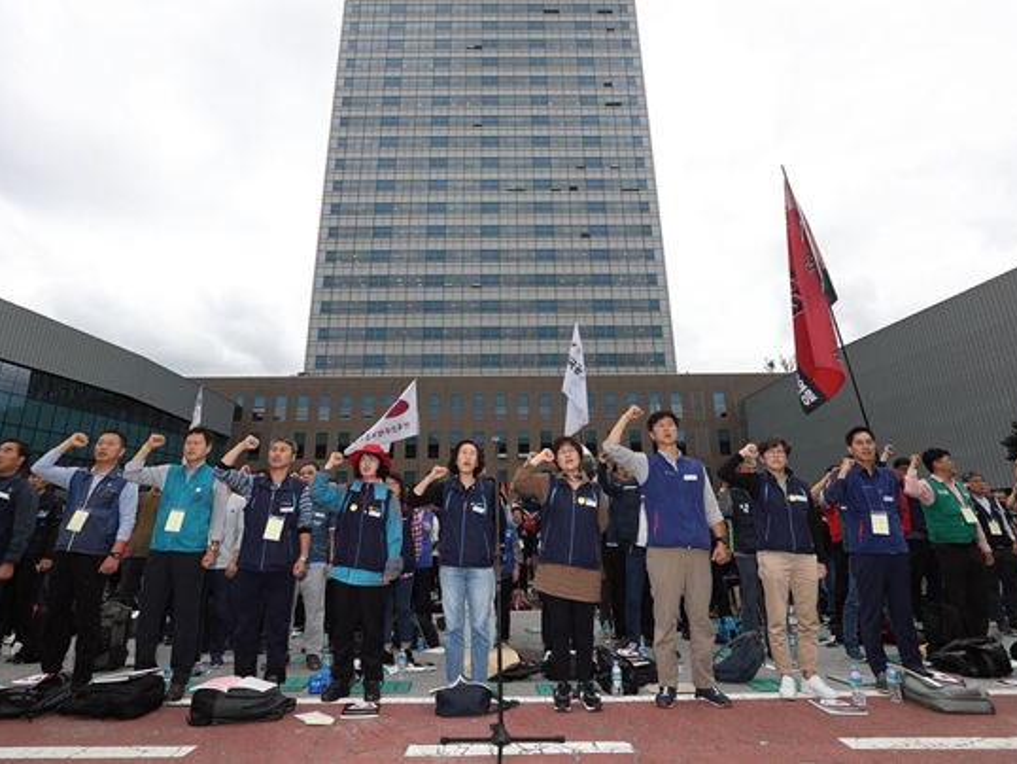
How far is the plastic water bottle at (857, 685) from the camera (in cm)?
496.3
